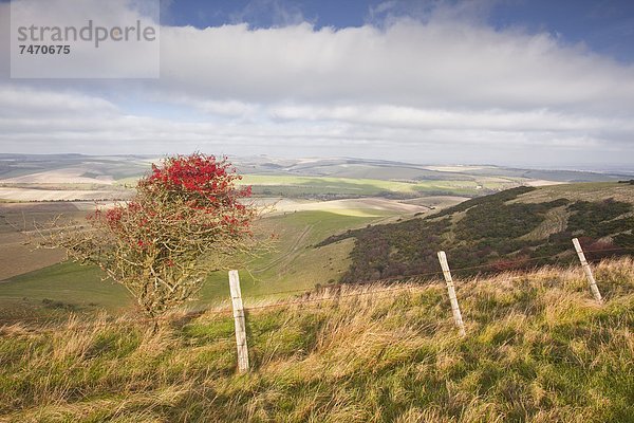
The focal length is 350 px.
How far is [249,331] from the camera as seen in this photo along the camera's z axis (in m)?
7.94

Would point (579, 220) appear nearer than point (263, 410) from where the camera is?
No

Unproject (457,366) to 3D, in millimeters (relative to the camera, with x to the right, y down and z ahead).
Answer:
(2348, 2596, 5797)

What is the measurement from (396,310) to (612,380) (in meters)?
4.39

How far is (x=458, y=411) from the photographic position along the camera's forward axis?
4535 mm

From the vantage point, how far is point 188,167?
336 inches

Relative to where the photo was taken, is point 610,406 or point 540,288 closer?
point 610,406

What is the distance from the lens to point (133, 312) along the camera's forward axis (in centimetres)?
967

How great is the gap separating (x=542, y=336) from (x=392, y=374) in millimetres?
3335

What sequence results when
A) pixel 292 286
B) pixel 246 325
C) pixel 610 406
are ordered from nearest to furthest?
pixel 610 406 < pixel 246 325 < pixel 292 286

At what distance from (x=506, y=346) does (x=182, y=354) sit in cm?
597

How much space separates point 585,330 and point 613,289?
4189 mm

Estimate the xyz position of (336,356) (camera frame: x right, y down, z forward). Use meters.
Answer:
(0.34, 2.53, 6.02)

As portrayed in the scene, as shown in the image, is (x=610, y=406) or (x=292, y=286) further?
(x=292, y=286)

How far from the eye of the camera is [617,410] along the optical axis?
4402mm

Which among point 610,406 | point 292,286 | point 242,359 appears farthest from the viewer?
point 292,286

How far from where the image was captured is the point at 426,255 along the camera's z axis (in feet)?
132

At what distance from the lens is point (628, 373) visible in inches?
201

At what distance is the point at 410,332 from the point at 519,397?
2.27 m

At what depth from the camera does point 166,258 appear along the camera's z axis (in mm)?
8406

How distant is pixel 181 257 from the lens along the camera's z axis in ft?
28.2

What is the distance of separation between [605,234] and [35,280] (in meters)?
61.9

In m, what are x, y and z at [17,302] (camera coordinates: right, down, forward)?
(-24.32, 7.42, 28.06)
